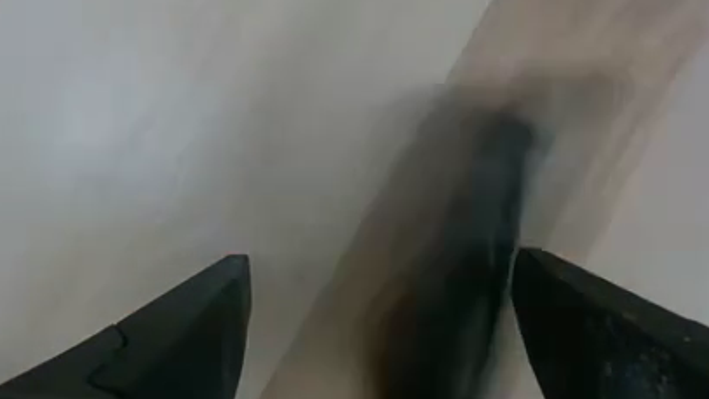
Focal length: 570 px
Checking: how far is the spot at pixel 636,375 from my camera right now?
2.8 in
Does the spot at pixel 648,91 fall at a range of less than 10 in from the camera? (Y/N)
Y
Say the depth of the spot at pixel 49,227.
4.4 in
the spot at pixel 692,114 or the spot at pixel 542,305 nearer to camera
the spot at pixel 542,305
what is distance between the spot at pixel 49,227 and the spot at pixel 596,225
4.6 in
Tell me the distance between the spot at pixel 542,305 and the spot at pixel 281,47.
2.9 in
